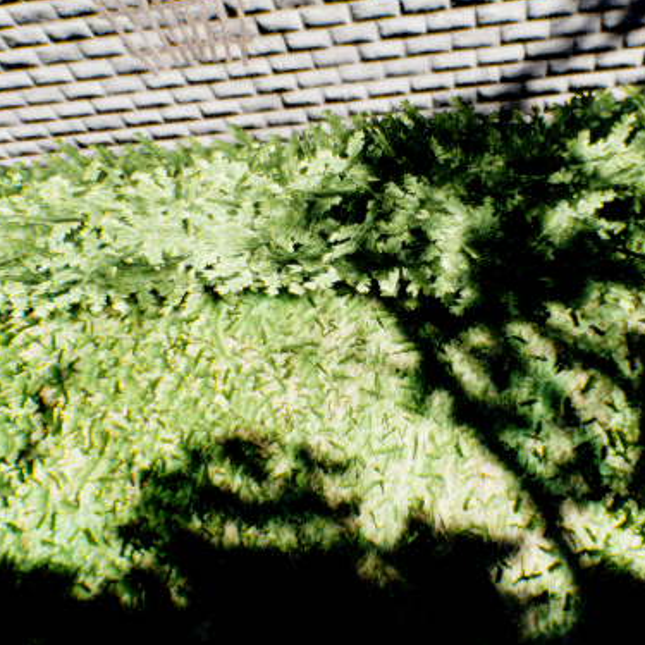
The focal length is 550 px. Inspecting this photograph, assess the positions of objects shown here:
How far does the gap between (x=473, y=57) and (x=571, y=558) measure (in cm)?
264

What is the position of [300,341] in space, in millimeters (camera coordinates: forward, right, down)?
(3493, -118, 104)

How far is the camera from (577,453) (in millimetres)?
2760

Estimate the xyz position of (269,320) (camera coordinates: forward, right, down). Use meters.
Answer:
(3.45, -0.31, -0.02)

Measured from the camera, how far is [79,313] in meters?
3.98

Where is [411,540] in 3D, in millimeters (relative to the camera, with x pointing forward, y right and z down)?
(2892, 474, 1097)

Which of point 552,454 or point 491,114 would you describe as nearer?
point 552,454

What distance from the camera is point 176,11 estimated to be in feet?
9.15

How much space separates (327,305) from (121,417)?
1467mm

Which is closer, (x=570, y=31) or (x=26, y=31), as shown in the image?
(x=570, y=31)

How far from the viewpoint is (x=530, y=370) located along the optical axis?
297 centimetres

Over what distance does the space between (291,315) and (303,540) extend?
1.27 meters

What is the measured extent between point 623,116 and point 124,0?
2.66 meters

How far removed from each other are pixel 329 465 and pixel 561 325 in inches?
61.0

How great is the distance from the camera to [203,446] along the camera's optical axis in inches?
135

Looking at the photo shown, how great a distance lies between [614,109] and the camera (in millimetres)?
2881

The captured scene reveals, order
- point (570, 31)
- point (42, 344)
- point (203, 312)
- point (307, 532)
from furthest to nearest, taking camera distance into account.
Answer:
1. point (42, 344)
2. point (203, 312)
3. point (307, 532)
4. point (570, 31)

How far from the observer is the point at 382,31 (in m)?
2.76

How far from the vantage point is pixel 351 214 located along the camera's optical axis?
2.94m

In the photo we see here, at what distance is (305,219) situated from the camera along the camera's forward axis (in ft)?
9.93

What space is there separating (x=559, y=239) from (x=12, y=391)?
344 cm

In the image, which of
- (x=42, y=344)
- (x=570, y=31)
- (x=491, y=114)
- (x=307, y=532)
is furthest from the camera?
(x=42, y=344)
